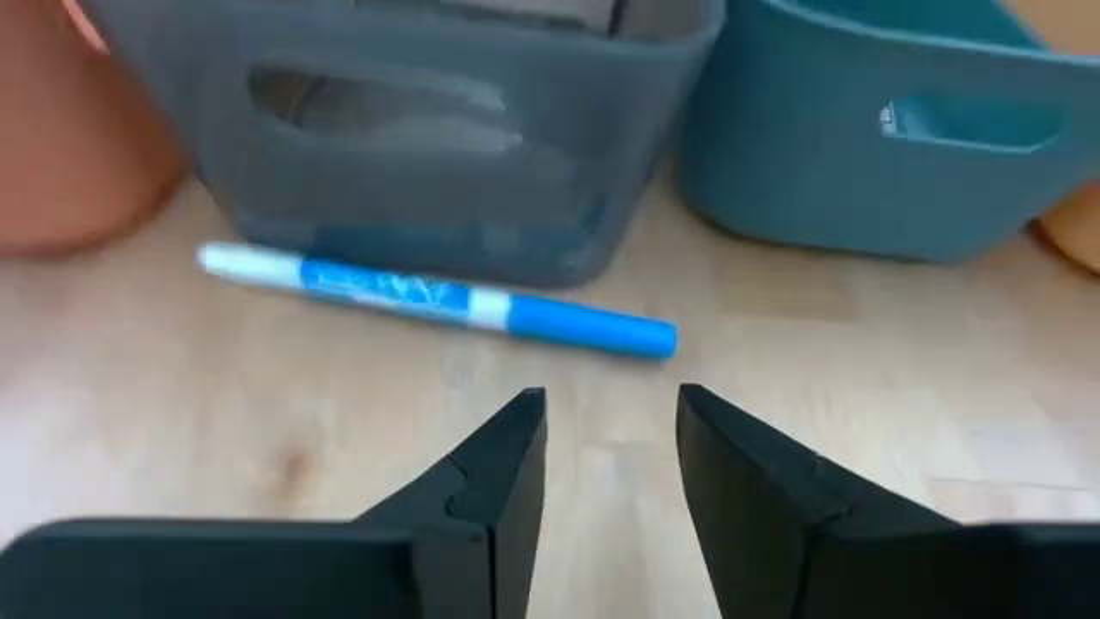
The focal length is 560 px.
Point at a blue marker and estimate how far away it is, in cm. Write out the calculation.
Pixel: (439, 296)
Edges: (196, 255), (678, 343)
Apparent size = sqrt((678 - 196)**2 + (343 - 255)**2) = 490 px
Physical size ~ 15.0 cm
Distance from the camera = focal length * physical size / apparent size = 560 * 15.0 / 490 = 17.1 cm
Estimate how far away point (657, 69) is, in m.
0.12
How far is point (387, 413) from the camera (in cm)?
15.3
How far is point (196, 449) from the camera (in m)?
0.14
